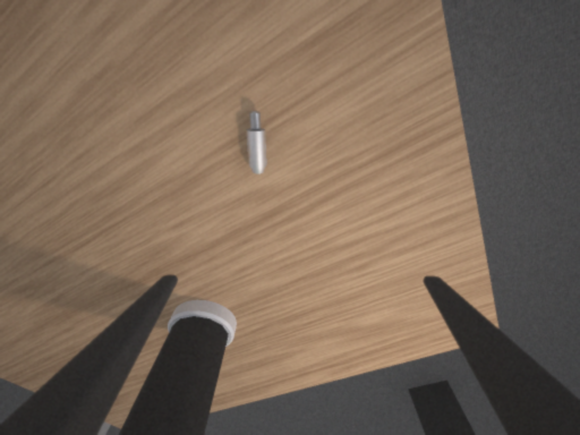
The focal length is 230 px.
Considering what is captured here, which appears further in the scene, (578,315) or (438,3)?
(578,315)

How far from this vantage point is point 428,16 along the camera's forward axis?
0.16 meters

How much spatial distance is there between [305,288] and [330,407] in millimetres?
2343

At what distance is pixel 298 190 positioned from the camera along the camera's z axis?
22.4 cm

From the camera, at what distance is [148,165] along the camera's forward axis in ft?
0.70

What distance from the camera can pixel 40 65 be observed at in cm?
17.3

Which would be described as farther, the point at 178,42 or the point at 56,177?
the point at 56,177

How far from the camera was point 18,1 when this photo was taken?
0.509 ft

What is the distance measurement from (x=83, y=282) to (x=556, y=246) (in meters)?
1.74

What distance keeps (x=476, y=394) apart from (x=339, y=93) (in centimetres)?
271.7

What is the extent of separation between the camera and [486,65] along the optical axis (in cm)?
73.2

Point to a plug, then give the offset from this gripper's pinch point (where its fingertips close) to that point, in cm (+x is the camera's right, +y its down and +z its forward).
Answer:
(256, 144), offset (-3.1, -8.5, 9.1)

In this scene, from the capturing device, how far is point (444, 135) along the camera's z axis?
19.7 cm

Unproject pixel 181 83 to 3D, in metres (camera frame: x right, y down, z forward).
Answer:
(-0.085, -0.105, 0.179)

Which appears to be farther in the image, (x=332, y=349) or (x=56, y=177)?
(x=332, y=349)

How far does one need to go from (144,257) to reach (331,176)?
0.23 m

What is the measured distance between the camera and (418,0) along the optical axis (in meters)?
0.15

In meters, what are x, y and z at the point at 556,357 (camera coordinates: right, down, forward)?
(1.840, 0.965, 1.574)
